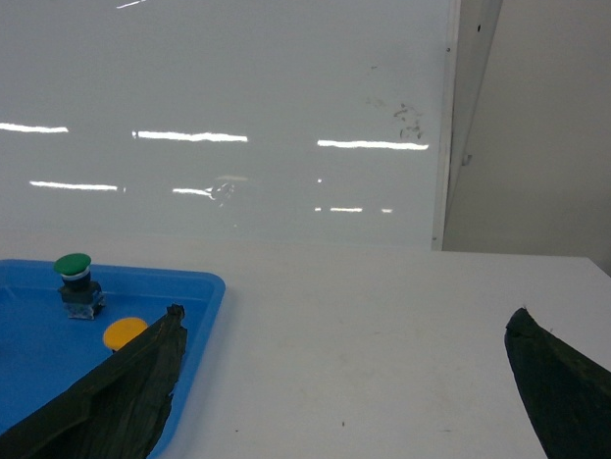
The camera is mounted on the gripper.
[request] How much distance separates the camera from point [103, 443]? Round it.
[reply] 0.07 m
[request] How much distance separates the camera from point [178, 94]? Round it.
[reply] 0.65 m
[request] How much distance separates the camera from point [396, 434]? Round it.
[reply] 0.37 m
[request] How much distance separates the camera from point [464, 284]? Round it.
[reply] 0.58 m
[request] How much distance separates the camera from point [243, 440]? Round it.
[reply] 0.35 m
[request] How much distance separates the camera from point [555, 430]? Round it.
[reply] 0.08 m
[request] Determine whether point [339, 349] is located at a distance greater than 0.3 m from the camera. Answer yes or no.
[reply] Yes
